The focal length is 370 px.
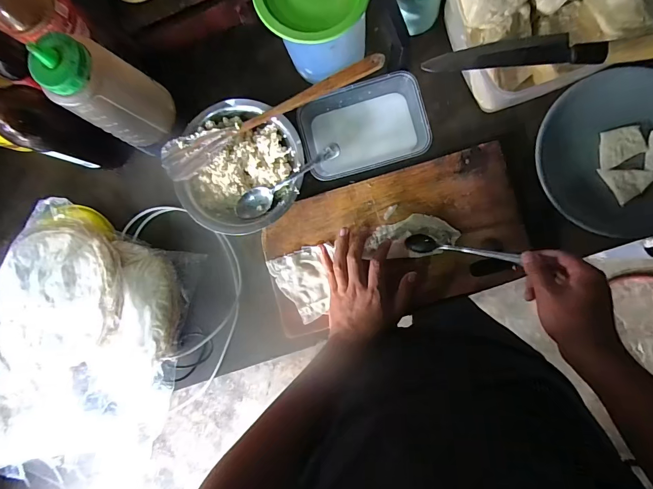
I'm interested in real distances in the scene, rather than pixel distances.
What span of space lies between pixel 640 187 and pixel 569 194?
89mm

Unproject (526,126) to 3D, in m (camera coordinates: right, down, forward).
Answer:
(0.272, -0.160, 0.497)

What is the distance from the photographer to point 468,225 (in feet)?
1.674

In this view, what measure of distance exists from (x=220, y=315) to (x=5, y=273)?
13.30 inches

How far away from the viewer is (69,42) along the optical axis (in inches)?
14.13

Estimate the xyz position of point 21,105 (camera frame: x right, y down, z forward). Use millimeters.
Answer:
(-361, -164, 434)

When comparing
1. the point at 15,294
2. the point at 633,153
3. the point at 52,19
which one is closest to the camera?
the point at 52,19

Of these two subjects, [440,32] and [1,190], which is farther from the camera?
[1,190]

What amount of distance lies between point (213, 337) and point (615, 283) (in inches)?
53.18

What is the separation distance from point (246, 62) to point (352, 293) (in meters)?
0.382

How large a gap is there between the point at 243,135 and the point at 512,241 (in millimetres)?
404

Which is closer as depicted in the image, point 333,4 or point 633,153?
point 333,4

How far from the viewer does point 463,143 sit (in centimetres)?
51.9

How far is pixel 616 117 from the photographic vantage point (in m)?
0.497

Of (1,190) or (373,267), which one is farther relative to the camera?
(1,190)

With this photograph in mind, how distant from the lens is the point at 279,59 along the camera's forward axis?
56.4 centimetres

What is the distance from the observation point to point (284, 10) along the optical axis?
0.402 metres

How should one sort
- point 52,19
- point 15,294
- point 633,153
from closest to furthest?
1. point 52,19
2. point 633,153
3. point 15,294

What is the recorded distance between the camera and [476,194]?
0.510 metres

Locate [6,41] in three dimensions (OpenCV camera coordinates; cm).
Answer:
(-35.1, -22.3, 40.1)

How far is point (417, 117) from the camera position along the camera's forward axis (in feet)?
1.689

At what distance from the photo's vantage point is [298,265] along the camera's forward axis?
0.528 meters

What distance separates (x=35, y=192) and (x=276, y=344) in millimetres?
472
